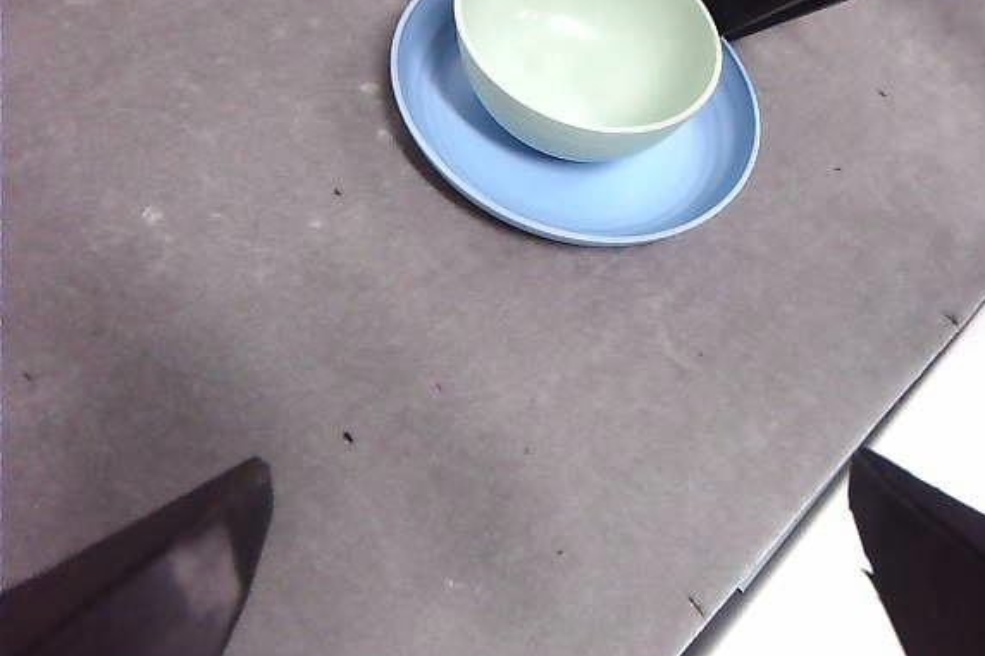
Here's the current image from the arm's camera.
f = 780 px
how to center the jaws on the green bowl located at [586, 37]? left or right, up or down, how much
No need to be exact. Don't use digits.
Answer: Right one centimetre, up five centimetres.
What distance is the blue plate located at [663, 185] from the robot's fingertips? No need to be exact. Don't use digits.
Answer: Thirty-one centimetres.
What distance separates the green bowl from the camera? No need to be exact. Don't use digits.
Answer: Forty-five centimetres.
